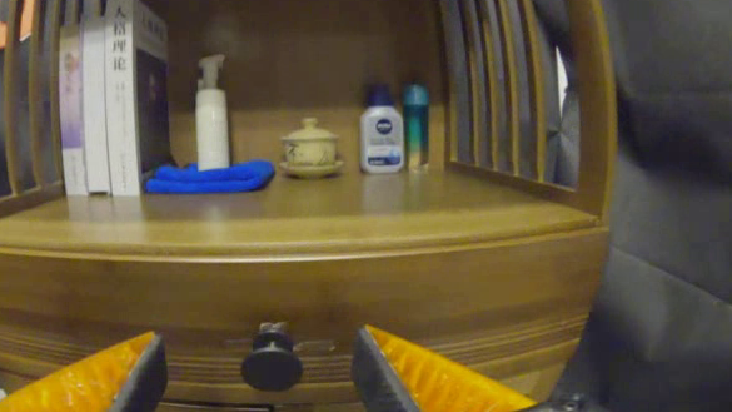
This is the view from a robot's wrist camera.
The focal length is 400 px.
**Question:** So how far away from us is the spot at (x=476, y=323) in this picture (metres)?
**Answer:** It's 0.285 m away.

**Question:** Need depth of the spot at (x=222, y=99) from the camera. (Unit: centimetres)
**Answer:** Looks like 55.3 cm.

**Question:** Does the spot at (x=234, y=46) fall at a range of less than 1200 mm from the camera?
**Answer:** yes

